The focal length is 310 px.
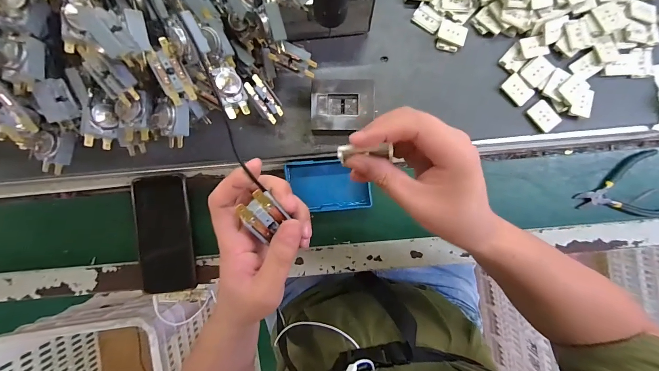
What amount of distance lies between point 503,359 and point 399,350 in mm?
623

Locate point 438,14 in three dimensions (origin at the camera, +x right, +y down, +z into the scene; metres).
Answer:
(0.145, -0.229, 0.413)

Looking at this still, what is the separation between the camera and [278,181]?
0.234 meters

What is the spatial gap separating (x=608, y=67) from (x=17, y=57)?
0.637 m

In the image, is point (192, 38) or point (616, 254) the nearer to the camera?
point (192, 38)

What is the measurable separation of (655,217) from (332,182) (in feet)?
1.478

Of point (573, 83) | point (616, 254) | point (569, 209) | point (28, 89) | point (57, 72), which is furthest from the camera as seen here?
point (616, 254)

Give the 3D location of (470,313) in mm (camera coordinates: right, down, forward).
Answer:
(247, 225, 543)

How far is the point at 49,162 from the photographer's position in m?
0.313

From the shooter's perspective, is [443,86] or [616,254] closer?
[443,86]

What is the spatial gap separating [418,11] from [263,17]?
21.6cm

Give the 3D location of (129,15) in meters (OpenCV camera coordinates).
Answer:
(-0.178, -0.151, 0.275)

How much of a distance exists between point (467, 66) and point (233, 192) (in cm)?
35.6

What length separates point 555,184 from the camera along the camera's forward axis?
43.3 centimetres

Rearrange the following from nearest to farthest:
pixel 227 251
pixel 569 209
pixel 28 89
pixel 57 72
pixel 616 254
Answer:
pixel 227 251, pixel 28 89, pixel 57 72, pixel 569 209, pixel 616 254

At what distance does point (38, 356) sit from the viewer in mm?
654

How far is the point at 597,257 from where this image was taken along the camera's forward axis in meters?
0.849

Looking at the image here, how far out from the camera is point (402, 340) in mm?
369

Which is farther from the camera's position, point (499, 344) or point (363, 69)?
point (499, 344)

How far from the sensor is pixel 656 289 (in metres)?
0.707

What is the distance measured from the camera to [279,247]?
224 millimetres

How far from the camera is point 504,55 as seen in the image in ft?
1.335

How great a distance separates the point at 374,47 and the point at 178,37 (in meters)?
0.249
